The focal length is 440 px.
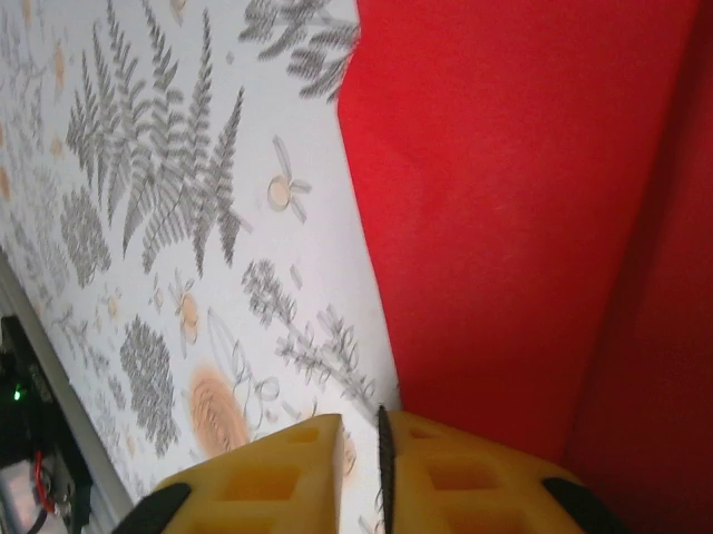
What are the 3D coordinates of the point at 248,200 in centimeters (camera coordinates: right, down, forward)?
(-3.1, -1.8, 12.0)

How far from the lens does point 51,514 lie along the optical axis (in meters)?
0.369

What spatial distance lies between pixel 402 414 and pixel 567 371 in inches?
1.28

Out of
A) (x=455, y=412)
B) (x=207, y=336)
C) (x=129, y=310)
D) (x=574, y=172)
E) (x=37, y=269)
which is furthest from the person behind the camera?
(x=37, y=269)

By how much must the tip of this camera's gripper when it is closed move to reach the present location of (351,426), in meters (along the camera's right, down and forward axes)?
(-0.003, 0.003, 0.011)

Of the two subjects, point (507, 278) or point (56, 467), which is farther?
point (56, 467)

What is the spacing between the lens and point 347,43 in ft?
0.292

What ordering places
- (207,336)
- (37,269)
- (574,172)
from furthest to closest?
(37,269), (207,336), (574,172)

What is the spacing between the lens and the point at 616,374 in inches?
2.51

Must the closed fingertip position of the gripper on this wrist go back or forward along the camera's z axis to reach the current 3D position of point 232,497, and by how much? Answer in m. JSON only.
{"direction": "back", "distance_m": 0.029}

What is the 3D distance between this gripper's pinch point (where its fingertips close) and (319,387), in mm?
22

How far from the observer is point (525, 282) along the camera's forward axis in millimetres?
71

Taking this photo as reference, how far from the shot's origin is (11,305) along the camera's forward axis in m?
0.402

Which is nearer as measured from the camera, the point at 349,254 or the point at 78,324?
the point at 349,254

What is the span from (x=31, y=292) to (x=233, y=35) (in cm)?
31.6

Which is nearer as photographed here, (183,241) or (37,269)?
(183,241)

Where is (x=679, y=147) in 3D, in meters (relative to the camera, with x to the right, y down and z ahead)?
(0.041, -0.015, 0.055)

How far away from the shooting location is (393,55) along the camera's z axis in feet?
0.269

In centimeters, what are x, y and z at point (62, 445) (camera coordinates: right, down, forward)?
(-20.7, 12.5, 29.9)

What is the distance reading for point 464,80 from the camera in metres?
0.073

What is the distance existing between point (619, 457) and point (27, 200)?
1.197 feet

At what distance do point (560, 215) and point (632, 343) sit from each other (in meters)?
0.021

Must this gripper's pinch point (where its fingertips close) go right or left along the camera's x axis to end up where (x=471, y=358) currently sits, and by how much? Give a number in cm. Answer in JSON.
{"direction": "right", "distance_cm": 1.9}

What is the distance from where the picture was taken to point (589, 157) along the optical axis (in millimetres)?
62

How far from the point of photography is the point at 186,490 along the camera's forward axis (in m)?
0.061

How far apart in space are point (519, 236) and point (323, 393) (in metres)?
0.064

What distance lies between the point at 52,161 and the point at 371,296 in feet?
0.788
